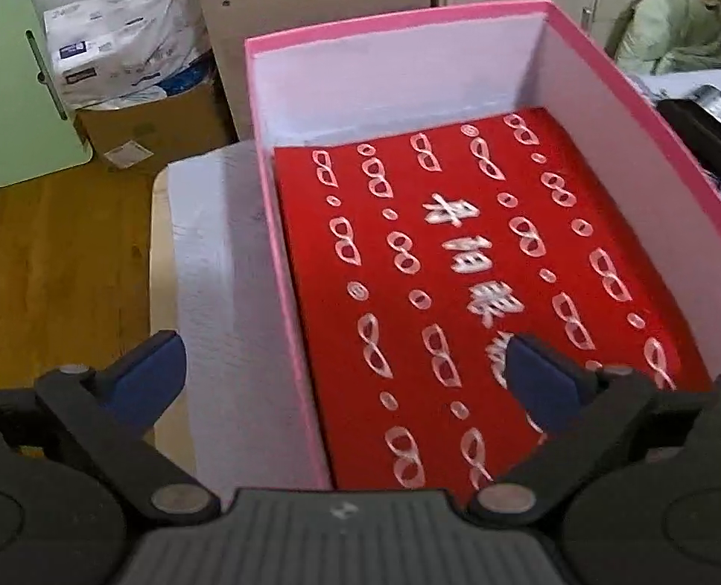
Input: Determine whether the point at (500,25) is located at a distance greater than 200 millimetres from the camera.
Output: Yep.
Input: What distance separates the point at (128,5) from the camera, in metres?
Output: 1.018 metres.
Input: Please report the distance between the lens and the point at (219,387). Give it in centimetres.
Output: 30.6 centimetres.
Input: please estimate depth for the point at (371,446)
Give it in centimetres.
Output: 24.8 centimetres.
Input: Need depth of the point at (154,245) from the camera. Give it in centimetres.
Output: 36.6 centimetres.
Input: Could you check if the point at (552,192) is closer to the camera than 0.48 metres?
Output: Yep.
